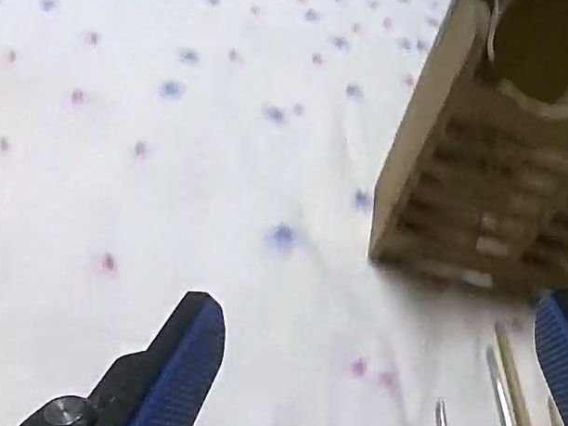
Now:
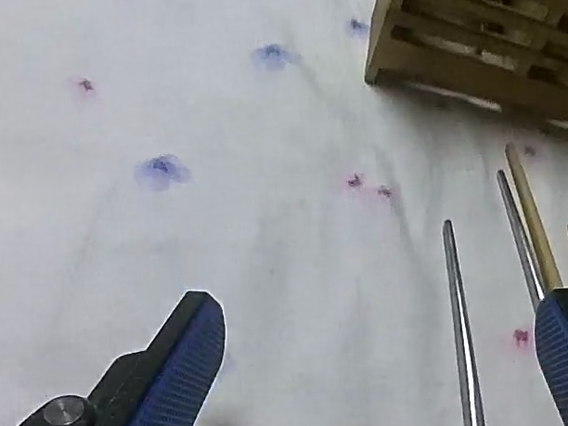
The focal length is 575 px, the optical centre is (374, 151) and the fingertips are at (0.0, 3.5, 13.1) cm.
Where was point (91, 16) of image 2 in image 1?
[105, 182]
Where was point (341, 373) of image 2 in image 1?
out of view
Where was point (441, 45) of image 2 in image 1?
[441, 234]
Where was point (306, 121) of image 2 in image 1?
[314, 308]
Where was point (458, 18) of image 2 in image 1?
[459, 212]
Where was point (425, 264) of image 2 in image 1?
out of view
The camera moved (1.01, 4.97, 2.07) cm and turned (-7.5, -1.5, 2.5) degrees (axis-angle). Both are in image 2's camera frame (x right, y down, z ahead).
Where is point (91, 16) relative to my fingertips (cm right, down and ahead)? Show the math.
In image 1: (105, 182)
Lens distortion: too large to triangulate
Depth by eye ≈ 24.0 cm
Right of the camera ≈ -13.2 cm
Down from the camera ≈ -6.3 cm
From the fingertips = (right, down, depth) - fingertips = (-13.2, -6.3, 24.0) - (0.0, 3.5, 13.1) = (-13.2, -9.8, 10.9) cm
Would the fingertips close on that exact spot? no
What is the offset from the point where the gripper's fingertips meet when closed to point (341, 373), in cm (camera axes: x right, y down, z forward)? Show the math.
In image 1: out of view, so can't triangulate
Depth by eye ≈ 17.1 cm
Right of the camera ≈ -1.0 cm
Down from the camera ≈ 7.0 cm
From the fingertips = (right, down, depth) - fingertips = (-1.0, 7.0, 17.1) - (0.0, 3.5, 13.1) = (-1.0, 3.5, 4.0) cm
Would the fingertips close on that exact spot? no
